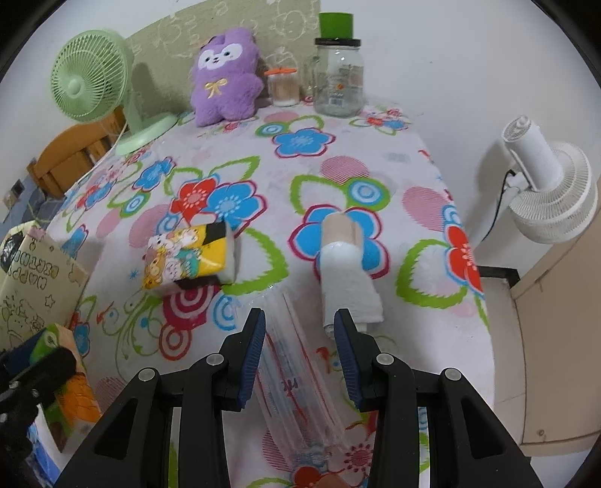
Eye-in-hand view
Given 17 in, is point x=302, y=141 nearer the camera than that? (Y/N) Y
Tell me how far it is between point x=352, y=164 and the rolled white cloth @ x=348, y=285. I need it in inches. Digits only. 6.3
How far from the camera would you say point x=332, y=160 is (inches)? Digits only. 9.7
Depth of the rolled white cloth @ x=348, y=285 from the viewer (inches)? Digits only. 5.6
